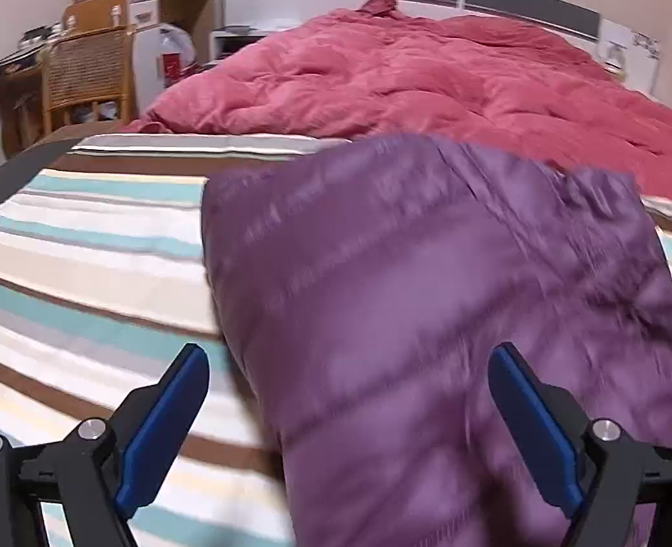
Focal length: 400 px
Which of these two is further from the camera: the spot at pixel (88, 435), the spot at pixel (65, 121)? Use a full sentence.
Measured from the camera, the farther of the spot at pixel (88, 435) and the spot at pixel (65, 121) is the spot at pixel (65, 121).

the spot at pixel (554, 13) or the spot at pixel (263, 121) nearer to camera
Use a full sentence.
Of the spot at pixel (554, 13) and the spot at pixel (263, 121), the lower depth value goes to the spot at pixel (263, 121).

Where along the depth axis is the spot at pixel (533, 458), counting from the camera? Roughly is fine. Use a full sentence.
Looking through the camera, the spot at pixel (533, 458) is about 8 cm away.

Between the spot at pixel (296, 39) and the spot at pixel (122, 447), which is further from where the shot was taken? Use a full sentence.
Between the spot at pixel (122, 447) and the spot at pixel (296, 39), the more distant from the lens is the spot at pixel (296, 39).

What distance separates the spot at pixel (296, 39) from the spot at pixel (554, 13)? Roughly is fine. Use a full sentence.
The distance separating the spot at pixel (296, 39) and the spot at pixel (554, 13) is roughly 191 cm.

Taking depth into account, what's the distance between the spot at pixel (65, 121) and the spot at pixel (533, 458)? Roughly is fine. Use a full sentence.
Measured in 3D, the distance from the spot at pixel (65, 121) to the spot at pixel (533, 458) is 167 cm.

